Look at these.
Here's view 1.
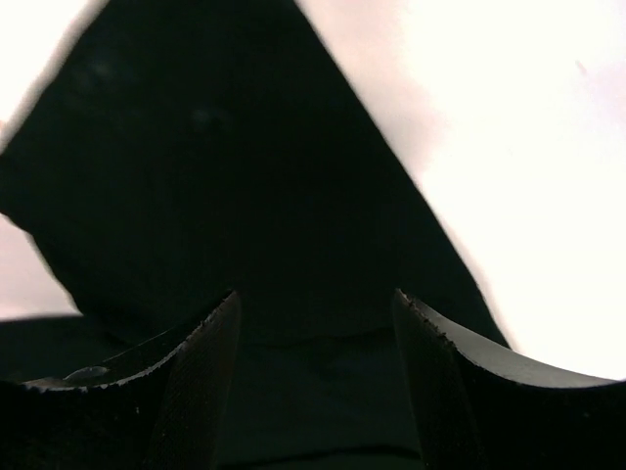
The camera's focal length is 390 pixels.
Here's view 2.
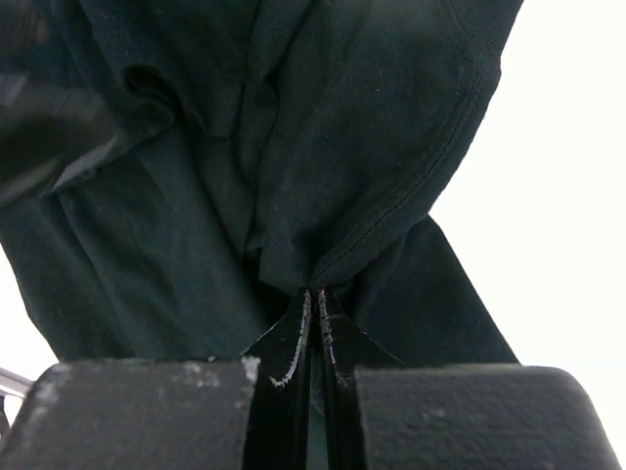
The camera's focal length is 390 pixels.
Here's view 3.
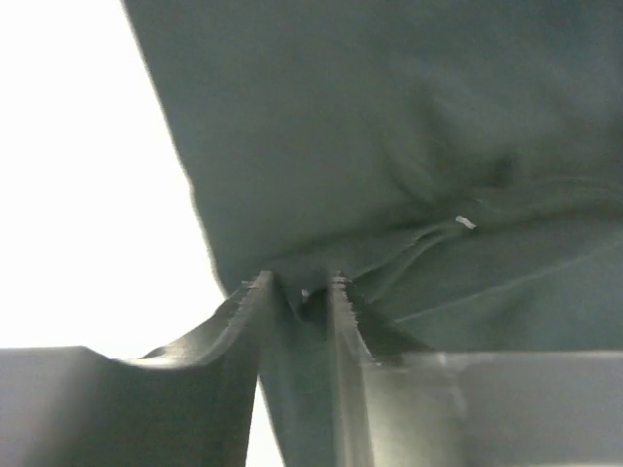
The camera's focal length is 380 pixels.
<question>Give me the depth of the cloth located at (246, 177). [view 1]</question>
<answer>18.9 centimeters</answer>
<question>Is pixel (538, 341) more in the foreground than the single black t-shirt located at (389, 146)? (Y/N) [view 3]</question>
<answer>N</answer>
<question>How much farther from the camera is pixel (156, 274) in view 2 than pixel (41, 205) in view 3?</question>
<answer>3.0 centimeters</answer>
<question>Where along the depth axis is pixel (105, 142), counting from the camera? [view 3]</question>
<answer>15.7 centimeters</answer>
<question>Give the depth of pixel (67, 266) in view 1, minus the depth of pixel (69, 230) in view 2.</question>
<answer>3.1 centimeters</answer>
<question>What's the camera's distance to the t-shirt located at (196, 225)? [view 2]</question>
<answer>16.7 centimeters</answer>
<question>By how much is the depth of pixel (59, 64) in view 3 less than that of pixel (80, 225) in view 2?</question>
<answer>3.8 centimeters</answer>
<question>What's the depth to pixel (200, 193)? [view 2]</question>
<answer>16.5 centimeters</answer>
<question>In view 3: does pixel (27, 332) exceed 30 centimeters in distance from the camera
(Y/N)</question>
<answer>N</answer>
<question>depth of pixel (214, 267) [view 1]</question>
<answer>21.7 centimeters</answer>
